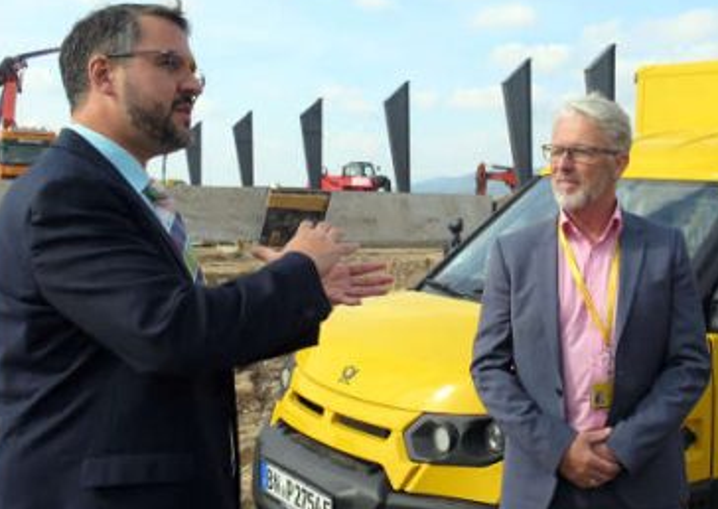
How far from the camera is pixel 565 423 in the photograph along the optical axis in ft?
8.75

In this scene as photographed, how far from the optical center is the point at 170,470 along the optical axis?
1807 mm

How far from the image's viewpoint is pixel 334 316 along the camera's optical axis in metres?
4.29

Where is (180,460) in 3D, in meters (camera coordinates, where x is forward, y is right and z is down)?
(1.82, -0.32, 0.38)

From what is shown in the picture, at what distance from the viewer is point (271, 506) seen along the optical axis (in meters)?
4.04

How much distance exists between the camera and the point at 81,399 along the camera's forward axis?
1781 millimetres

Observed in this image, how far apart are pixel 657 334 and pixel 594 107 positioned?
66cm

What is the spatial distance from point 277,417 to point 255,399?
149 inches

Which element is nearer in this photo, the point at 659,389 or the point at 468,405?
the point at 659,389

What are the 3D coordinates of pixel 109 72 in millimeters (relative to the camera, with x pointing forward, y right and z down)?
(1949, -487, -357)

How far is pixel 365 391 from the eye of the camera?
3.70 m

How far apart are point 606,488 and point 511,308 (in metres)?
0.56

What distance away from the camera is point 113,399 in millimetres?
1784

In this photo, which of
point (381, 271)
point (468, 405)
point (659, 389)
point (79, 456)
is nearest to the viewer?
point (79, 456)

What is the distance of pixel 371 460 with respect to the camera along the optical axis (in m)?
3.58

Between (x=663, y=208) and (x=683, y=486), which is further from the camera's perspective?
(x=663, y=208)

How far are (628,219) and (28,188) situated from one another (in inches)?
66.0

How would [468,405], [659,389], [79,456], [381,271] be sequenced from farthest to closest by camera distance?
[468,405] → [659,389] → [381,271] → [79,456]

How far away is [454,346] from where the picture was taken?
3701 mm

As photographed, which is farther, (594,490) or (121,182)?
(594,490)

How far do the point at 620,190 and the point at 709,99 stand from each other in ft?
4.98

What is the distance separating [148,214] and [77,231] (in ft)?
0.50

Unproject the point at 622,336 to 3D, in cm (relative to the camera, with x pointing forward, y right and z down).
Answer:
(265, 72, 22)
